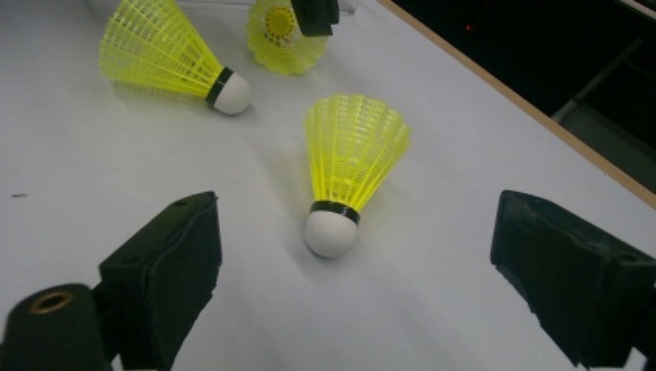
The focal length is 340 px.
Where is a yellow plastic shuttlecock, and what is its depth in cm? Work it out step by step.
Pixel: (356, 130)
Edges: (357, 95), (357, 234)
Size in the image = 234 - 95 = 139 px
Actual size ≈ 7.3 cm
Distance from the camera = focal length * actual size / size in the image = 340 * 7.3 / 139 = 17.9 cm
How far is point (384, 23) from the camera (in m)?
0.43
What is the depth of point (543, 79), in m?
1.44
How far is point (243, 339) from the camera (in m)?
0.14
